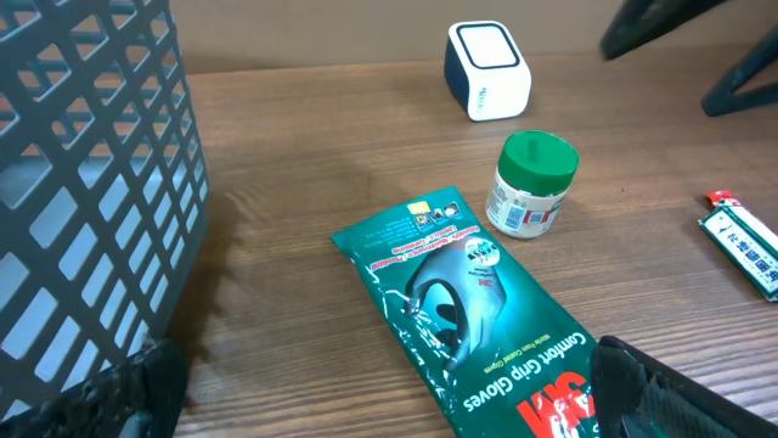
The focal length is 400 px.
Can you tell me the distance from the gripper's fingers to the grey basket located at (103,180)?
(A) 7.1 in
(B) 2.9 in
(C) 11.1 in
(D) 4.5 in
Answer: (A) 7.1 in
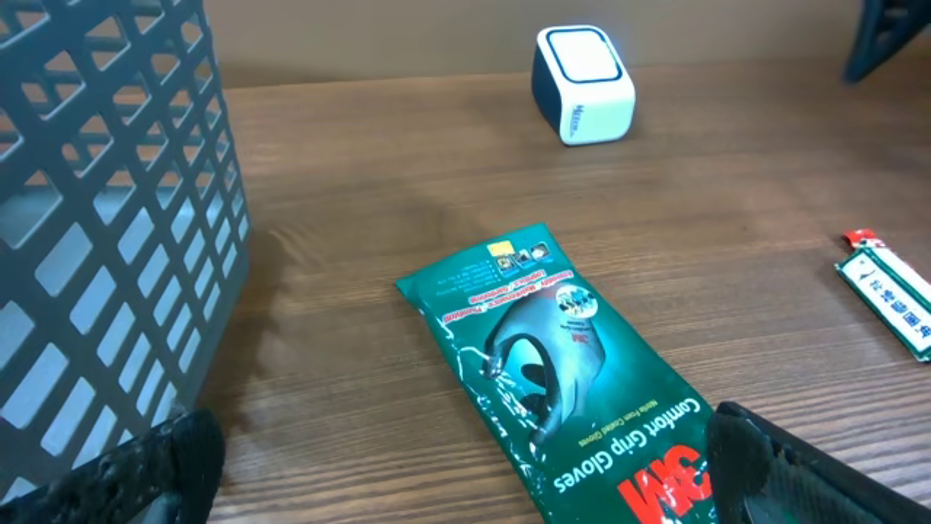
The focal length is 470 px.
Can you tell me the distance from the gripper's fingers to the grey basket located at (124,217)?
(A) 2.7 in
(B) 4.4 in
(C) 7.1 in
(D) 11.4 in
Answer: (C) 7.1 in
